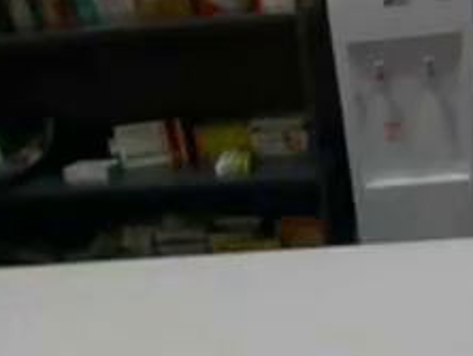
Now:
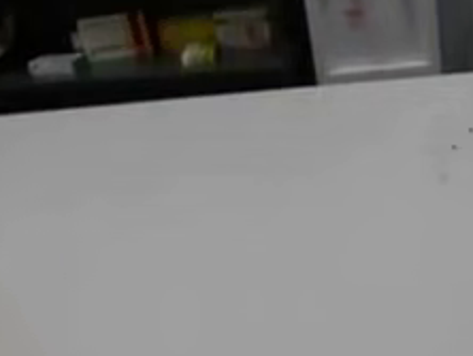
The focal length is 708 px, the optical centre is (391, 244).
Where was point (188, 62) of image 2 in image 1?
[222, 171]
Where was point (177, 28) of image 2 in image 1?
[214, 136]
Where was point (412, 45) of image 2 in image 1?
[453, 158]
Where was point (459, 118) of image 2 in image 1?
out of view
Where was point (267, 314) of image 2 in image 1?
out of view
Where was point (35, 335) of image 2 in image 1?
out of view
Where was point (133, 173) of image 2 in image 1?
out of view
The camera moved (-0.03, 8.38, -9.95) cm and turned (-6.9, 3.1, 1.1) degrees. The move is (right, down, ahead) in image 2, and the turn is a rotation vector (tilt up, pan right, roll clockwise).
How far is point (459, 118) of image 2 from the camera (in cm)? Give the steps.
Same point in image 1: out of view, so can't triangulate
Depth by eye ≈ 58.3 cm
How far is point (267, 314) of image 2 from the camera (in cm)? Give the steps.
Same point in image 1: out of view, so can't triangulate
Depth by eye ≈ 39.7 cm
